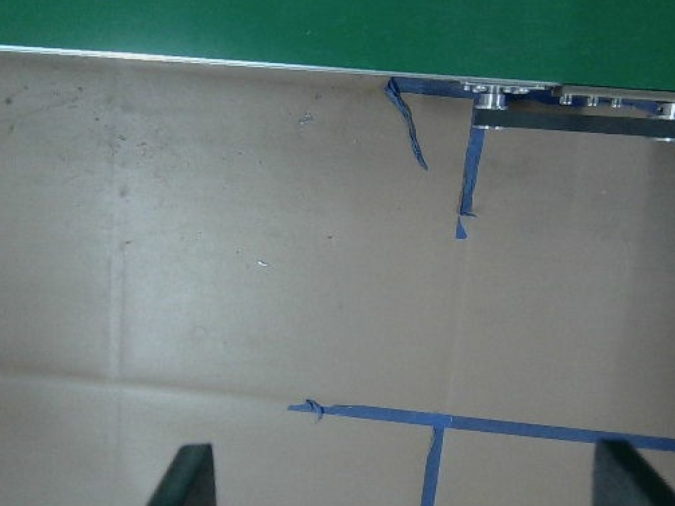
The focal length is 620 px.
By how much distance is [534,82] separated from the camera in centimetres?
34.4

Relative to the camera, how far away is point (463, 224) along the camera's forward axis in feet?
1.429

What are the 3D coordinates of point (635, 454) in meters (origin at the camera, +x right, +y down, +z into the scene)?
(0.065, 0.044, 0.136)

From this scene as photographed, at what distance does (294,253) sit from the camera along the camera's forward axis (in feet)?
1.474

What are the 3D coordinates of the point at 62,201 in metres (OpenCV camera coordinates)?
(-0.198, -0.037, 0.455)

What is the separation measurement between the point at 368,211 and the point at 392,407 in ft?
0.485

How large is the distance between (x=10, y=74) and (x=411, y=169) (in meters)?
0.289

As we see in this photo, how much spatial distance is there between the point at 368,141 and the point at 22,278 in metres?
0.275

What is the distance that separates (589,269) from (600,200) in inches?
1.91

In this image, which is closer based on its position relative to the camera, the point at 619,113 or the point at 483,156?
the point at 619,113

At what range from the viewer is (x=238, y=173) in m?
0.441

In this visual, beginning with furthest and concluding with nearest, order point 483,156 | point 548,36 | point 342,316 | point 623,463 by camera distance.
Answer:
1. point 342,316
2. point 483,156
3. point 548,36
4. point 623,463

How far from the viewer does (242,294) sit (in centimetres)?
45.9

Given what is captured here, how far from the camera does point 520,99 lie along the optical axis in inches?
14.60

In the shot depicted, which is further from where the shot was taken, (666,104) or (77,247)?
(77,247)

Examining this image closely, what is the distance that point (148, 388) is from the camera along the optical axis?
1.574 feet

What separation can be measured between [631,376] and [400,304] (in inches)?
6.87

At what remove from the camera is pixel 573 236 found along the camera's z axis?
1.413ft

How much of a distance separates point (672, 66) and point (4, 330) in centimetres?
48.7

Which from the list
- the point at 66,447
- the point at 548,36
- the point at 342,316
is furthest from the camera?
the point at 66,447

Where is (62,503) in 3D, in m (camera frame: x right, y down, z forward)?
(-0.218, 0.199, 0.506)

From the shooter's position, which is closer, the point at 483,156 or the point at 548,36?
the point at 548,36

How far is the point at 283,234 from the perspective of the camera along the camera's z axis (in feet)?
1.467
